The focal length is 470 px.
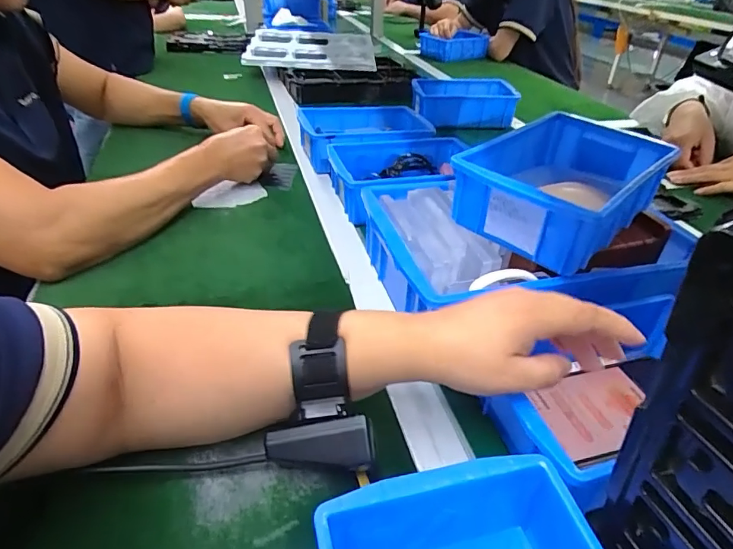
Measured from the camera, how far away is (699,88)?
841 millimetres

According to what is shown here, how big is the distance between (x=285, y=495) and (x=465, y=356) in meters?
0.15

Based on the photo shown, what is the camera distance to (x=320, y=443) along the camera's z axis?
0.30 meters

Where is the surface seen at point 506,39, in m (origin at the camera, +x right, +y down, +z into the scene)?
(0.466, -0.779, 1.549)

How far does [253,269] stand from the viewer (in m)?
0.53

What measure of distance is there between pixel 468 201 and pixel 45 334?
1.035 ft

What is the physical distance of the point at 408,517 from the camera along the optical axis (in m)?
0.25

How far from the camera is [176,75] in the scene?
1.44 m

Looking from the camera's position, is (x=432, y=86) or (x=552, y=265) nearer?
(x=552, y=265)

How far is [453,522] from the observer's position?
26.0cm

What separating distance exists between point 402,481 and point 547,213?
22.1 cm

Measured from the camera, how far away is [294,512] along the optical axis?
29.7 cm

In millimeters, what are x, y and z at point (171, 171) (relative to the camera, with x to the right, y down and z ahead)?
(-230, -123, 567)

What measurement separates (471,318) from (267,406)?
0.473ft

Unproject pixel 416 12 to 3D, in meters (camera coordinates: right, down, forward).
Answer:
(0.253, -1.295, 2.324)

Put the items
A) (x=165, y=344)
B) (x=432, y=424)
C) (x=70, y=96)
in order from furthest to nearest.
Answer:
(x=70, y=96) > (x=432, y=424) > (x=165, y=344)

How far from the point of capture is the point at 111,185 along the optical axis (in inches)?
20.07

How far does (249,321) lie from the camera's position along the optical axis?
0.32 metres

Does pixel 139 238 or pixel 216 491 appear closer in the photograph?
pixel 216 491

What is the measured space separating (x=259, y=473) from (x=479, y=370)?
0.16m

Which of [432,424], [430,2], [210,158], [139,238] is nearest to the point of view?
[432,424]

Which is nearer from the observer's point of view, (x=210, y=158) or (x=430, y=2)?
(x=210, y=158)

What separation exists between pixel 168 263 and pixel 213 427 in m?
0.27
